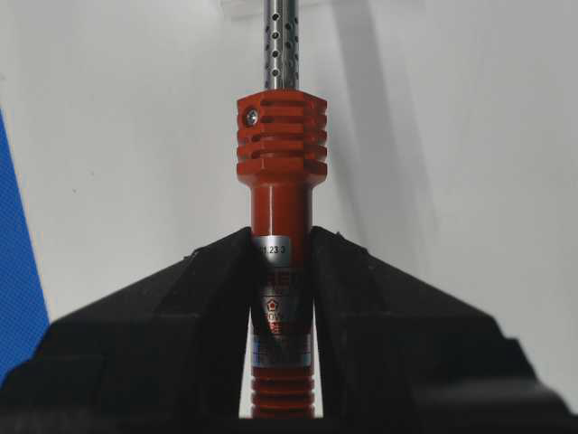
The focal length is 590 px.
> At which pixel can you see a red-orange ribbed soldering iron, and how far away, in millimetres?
(282, 208), 153 millimetres
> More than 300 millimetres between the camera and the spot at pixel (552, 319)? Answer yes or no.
no
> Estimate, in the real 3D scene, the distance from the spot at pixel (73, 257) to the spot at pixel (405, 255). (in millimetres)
119 millimetres
